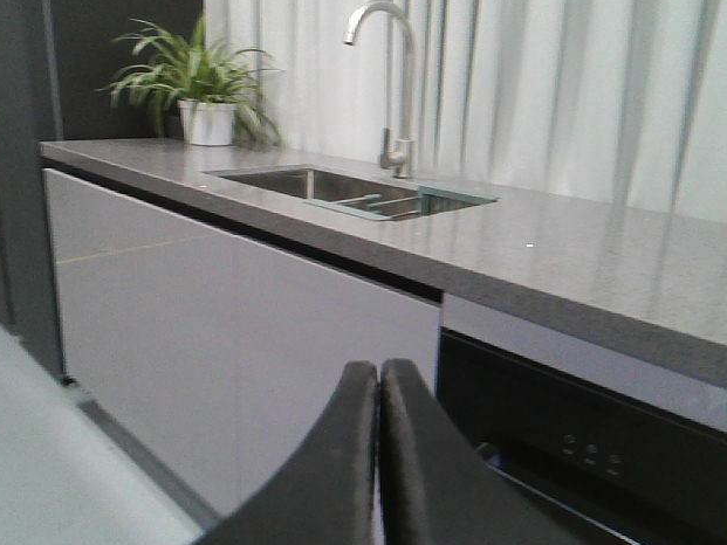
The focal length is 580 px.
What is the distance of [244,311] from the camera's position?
1071 mm

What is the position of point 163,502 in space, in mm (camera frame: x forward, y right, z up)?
(1424, -487, -558)

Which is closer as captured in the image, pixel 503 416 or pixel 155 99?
pixel 503 416

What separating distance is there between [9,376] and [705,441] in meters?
2.041

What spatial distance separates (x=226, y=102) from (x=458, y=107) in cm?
74.3

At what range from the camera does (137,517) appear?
1371mm

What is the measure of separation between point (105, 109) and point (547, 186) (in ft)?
4.420

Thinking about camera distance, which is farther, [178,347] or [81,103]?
[81,103]

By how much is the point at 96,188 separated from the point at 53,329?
667 millimetres

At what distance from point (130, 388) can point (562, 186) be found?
1.169m

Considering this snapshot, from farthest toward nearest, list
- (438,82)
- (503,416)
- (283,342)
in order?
(438,82)
(283,342)
(503,416)

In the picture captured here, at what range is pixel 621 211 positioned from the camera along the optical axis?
1119 millimetres

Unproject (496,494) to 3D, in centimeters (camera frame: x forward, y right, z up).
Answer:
(7.4, 1.7, -2.8)

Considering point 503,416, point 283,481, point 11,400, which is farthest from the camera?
point 11,400

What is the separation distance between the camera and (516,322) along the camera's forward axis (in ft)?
2.286

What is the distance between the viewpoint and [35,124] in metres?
1.655

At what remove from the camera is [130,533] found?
1.322 m

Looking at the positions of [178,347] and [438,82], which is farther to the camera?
[438,82]

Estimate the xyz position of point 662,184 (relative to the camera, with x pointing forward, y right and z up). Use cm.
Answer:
(112.7, 57.1, 17.0)

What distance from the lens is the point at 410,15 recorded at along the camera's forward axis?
1414mm

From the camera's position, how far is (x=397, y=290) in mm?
818

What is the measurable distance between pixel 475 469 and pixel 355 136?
5.355ft

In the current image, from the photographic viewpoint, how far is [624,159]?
1.195m
